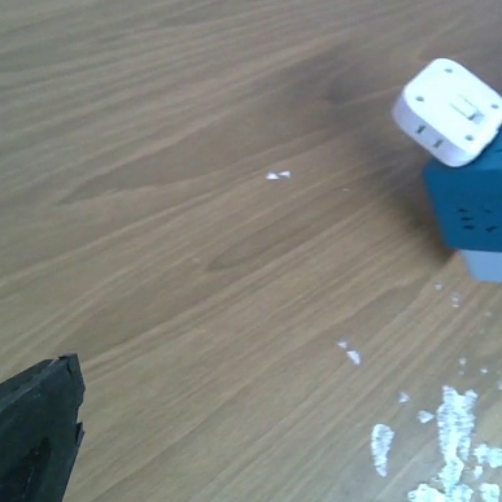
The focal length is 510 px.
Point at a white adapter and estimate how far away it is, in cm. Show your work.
Position in the image: (448, 109)
Endpoints: (412, 79), (488, 144)
Size in pixels = √((488 - 412)² + (144 - 79)²) = 100 px
Actual size ≈ 5.7 cm
Distance from the camera = focal length · actual size / size in pixels = 510 · 5.7 / 100 = 29.1 cm
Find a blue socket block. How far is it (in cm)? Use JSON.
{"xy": [493, 204], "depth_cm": 29.2}
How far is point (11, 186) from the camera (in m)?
0.266
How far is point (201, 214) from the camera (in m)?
0.303
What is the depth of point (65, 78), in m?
0.301
